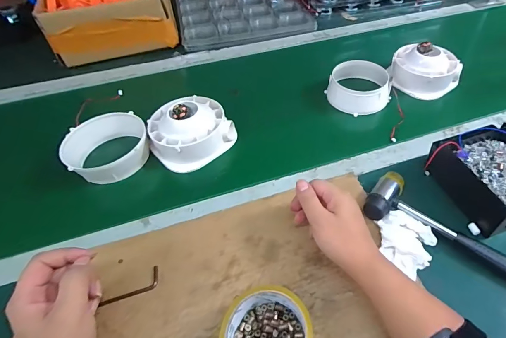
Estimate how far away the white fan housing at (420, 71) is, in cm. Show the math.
Edge pixels: (387, 69), (462, 69)
True size: about 16.2 cm
Size in pixels = 462 - 387 = 75 px
Focal length: about 310 px
Depth = focal length * true size / size in pixels = 310 * 16.2 / 75 = 67.0 cm
